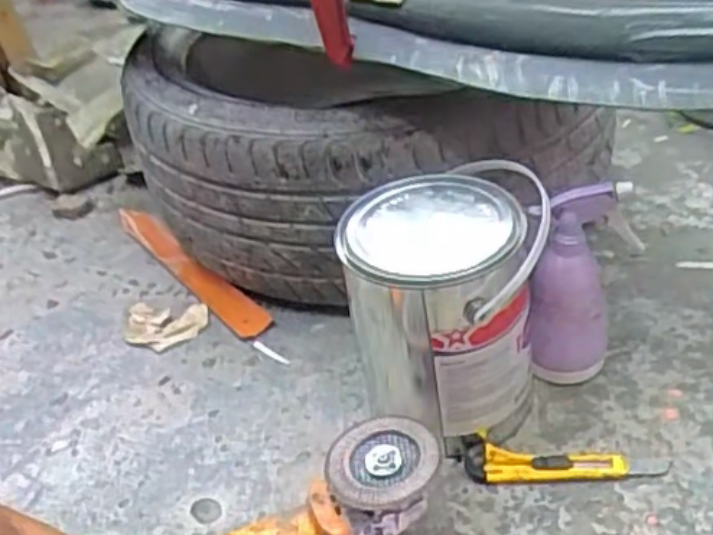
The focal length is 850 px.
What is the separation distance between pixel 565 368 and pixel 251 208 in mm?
360

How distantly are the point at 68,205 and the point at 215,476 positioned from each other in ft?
1.880

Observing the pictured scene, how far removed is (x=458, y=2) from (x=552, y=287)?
0.908ft

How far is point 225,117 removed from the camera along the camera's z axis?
2.900ft

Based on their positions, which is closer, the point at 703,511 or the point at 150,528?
the point at 703,511

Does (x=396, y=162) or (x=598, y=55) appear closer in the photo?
(x=598, y=55)

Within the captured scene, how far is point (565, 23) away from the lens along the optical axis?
72.9 cm

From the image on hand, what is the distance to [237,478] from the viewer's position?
80.6cm

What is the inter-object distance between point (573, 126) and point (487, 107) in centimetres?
10.7

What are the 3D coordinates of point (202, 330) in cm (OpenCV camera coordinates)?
(-17.1, 7.2, 97.8)

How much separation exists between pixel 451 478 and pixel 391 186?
10.63 inches

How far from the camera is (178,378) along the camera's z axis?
3.045ft

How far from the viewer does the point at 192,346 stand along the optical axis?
0.958 meters

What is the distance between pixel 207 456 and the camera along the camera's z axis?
2.741 feet

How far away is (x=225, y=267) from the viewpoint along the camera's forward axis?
0.996 m

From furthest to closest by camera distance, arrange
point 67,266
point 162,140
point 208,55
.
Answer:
1. point 208,55
2. point 67,266
3. point 162,140

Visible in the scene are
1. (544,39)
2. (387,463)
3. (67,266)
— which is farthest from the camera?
(67,266)

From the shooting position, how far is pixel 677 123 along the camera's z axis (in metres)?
1.231

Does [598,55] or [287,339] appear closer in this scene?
[598,55]

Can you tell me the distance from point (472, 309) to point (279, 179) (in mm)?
287

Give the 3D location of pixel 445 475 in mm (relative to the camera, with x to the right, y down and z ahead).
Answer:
(80, 188, 758)

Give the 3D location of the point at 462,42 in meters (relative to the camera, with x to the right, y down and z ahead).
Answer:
(0.098, -0.206, 0.781)

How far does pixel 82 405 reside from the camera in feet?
3.017
